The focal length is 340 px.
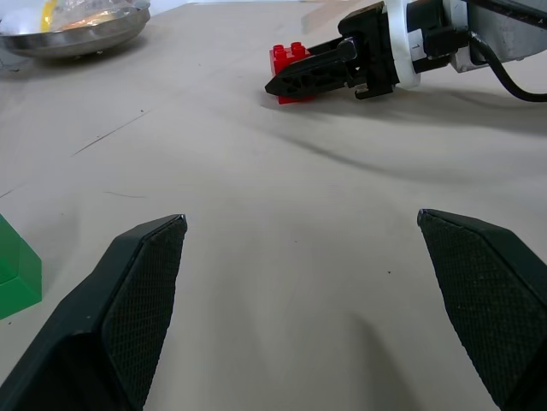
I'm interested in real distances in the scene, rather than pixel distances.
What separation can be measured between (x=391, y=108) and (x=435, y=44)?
0.059 m

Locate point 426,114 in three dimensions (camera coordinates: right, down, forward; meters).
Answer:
(0.114, -0.068, 0.248)

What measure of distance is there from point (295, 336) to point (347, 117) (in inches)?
7.14

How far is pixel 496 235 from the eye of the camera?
7.4cm

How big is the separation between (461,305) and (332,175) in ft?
0.430

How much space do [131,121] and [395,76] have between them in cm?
22.3

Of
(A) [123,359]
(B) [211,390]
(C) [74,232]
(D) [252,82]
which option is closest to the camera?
(A) [123,359]

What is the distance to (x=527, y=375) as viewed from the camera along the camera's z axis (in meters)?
0.060

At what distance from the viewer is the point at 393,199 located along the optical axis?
18.1cm

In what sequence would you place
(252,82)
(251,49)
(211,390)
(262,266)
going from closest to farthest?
(211,390)
(262,266)
(252,82)
(251,49)

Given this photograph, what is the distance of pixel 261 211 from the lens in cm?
18.7

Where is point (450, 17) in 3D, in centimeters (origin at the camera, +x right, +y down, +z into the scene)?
(11.1, -11.9, 20.9)

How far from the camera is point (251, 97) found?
12.15 inches

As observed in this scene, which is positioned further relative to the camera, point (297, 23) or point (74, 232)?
point (297, 23)

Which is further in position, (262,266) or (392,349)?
(262,266)

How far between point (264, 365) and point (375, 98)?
23.2 cm

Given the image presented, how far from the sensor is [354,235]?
165 mm

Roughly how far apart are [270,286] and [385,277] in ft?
0.161

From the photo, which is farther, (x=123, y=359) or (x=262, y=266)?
(x=262, y=266)

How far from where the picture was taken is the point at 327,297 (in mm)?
140

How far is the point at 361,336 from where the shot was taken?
126mm

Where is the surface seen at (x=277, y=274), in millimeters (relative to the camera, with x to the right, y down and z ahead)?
(2, 31, 152)

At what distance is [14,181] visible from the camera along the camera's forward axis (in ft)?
0.801
